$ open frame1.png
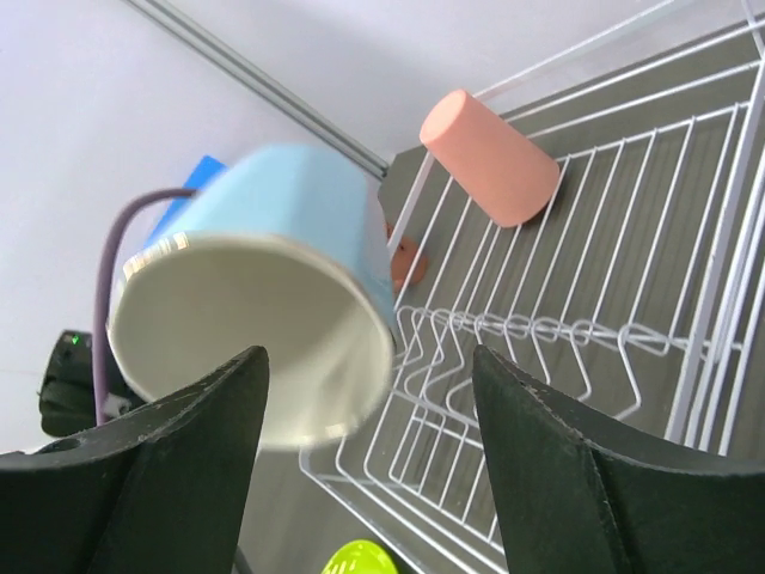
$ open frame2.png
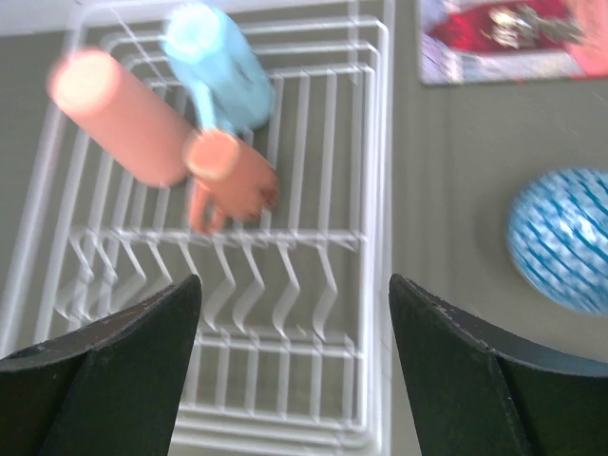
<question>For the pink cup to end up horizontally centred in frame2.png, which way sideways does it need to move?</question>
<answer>Right.</answer>
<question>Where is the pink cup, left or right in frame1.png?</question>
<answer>Right.</answer>
